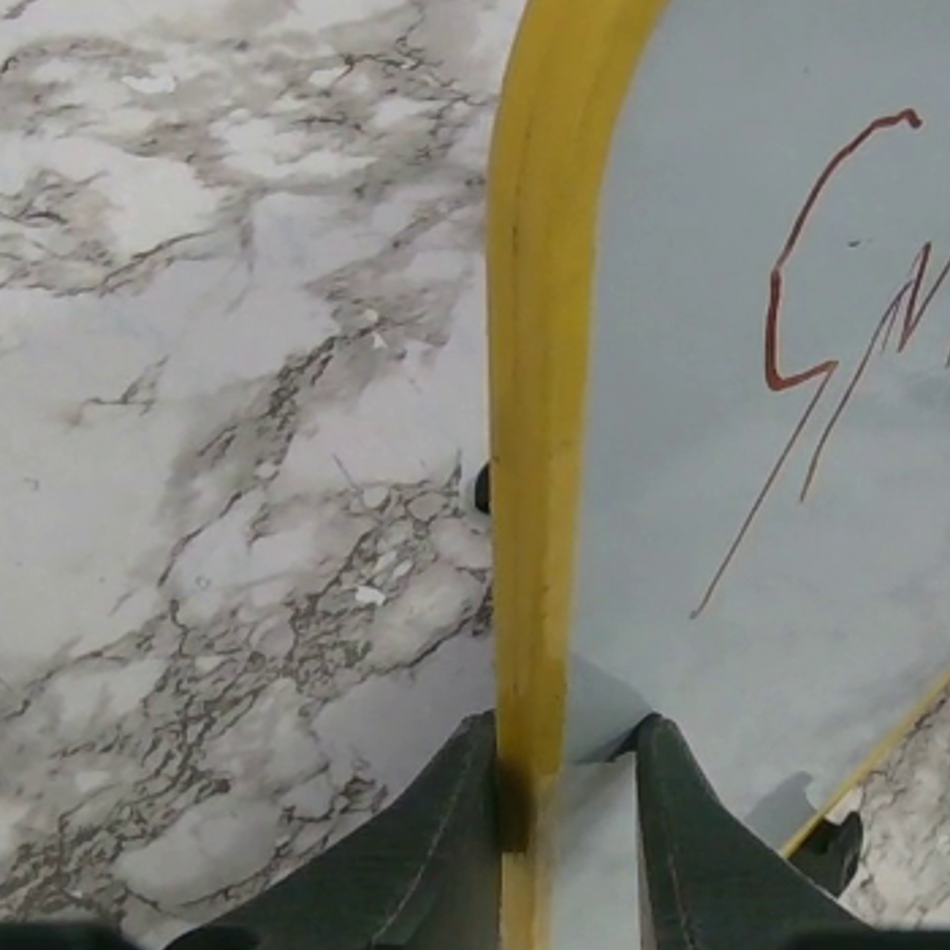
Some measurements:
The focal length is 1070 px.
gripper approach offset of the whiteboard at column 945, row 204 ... 1.5 inches
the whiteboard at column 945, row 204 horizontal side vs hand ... right
